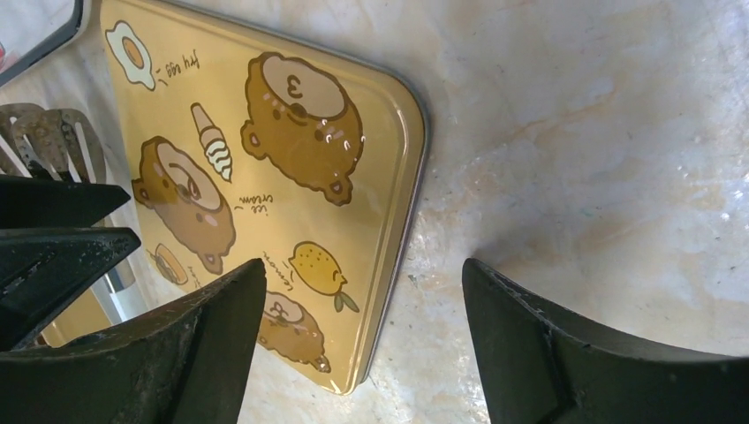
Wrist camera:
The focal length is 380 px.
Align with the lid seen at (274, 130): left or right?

Left

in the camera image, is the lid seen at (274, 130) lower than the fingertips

No

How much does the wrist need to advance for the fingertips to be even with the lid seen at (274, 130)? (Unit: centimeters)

4.8 cm

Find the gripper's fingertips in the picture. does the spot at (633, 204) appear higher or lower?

Higher

